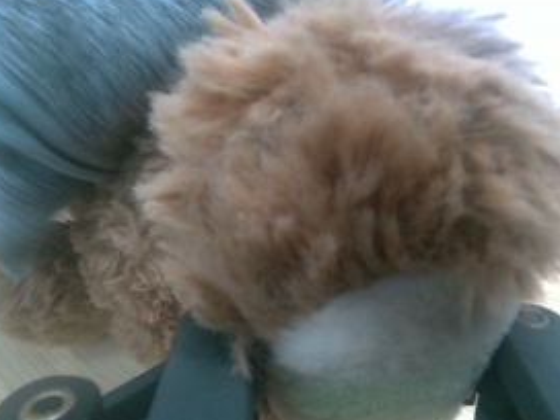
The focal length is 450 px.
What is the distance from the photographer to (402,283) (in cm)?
6.2

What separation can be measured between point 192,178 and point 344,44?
30 mm

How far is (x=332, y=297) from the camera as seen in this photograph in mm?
64

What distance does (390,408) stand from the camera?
6.5 centimetres

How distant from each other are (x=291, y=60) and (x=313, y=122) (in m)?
0.011

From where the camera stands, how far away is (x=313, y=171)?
6.2 centimetres

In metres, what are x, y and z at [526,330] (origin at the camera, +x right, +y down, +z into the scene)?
(0.039, 0.019, 0.068)

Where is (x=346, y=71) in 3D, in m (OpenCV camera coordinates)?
(0.010, -0.020, 0.064)

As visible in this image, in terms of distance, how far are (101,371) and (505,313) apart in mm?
183

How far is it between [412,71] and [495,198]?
0.068 ft

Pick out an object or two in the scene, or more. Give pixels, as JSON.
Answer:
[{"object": "cloth", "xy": [36, 87]}]

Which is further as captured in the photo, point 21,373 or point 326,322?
point 21,373

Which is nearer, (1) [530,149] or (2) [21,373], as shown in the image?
(1) [530,149]

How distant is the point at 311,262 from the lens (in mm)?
63

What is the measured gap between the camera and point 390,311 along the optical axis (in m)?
0.062

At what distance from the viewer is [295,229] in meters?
0.062

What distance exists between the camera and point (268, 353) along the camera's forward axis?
2.70 inches

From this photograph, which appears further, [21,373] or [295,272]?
[21,373]
